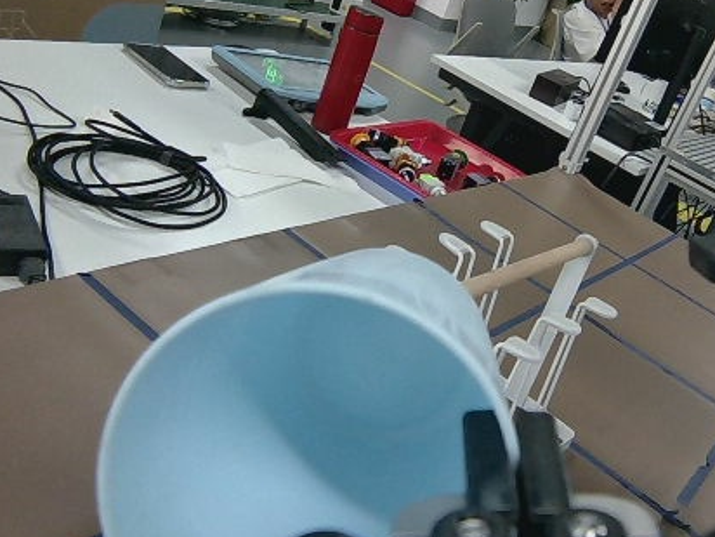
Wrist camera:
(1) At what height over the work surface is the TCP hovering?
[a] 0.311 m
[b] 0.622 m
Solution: a
